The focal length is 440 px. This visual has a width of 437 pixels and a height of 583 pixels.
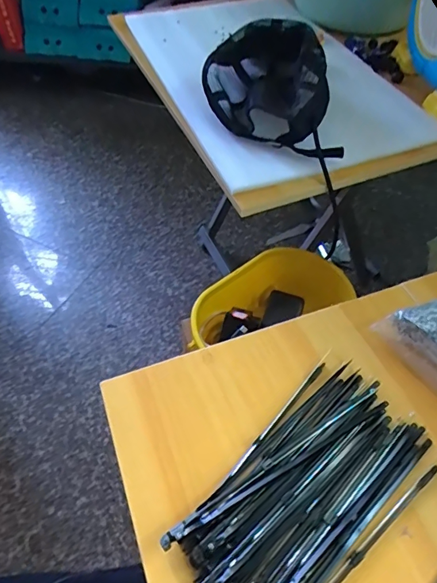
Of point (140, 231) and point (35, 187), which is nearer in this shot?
point (140, 231)

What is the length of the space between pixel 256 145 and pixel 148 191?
2.592 ft

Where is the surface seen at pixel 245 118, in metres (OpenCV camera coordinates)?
(0.036, -0.226, 0.575)

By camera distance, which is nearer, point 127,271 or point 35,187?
point 127,271

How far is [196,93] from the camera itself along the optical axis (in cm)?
64.1

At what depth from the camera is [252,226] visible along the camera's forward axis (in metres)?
1.21

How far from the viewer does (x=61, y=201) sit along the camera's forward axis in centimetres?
127.3

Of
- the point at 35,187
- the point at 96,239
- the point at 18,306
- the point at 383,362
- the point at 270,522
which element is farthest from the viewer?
the point at 35,187

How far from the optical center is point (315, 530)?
0.29 m

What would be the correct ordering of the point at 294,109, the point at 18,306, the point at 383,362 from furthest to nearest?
the point at 18,306, the point at 294,109, the point at 383,362

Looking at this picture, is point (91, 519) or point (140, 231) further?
point (140, 231)

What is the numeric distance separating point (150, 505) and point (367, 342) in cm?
21.7

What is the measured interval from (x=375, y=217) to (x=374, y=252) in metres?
0.22

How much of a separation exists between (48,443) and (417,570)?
2.431 feet

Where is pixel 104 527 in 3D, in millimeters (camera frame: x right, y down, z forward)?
(-200, 414, 772)

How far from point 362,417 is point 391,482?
4.8cm

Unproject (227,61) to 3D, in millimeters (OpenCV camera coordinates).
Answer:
(13, -318, 610)

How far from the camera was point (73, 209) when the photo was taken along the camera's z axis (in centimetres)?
125.2

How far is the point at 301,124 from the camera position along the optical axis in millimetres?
527

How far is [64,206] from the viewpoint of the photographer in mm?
1259

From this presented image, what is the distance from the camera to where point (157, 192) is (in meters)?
1.30

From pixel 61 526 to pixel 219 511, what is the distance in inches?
24.07

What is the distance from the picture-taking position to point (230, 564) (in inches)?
10.79
